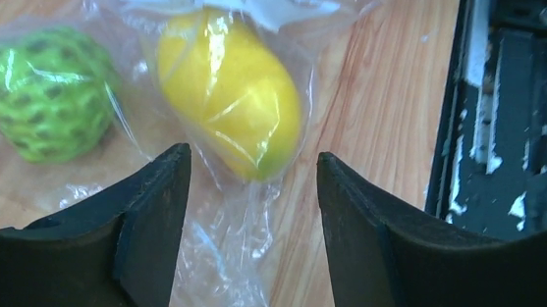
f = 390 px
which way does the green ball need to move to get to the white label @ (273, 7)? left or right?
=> Right
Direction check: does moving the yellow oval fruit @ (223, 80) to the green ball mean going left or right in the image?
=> Left
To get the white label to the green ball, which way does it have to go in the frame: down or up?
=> Down
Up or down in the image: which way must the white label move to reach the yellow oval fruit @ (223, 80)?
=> Down
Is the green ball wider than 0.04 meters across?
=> Yep
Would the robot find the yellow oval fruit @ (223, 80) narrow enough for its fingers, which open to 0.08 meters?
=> Yep
